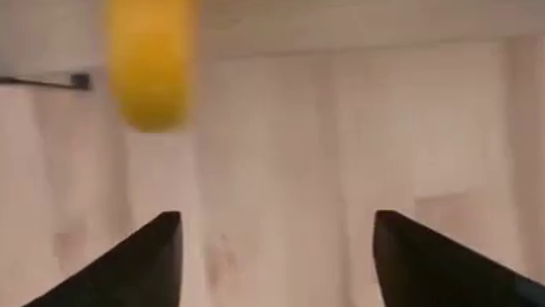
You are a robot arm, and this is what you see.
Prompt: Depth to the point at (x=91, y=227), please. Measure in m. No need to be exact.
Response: 0.31 metres

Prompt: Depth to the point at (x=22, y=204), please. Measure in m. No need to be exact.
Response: 0.30 metres

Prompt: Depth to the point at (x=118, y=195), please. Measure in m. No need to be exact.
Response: 0.31 metres

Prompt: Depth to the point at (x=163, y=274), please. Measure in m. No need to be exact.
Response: 0.08 metres

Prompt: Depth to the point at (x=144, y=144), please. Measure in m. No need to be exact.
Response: 0.30 metres

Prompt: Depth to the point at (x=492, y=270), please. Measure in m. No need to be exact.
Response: 0.08 metres

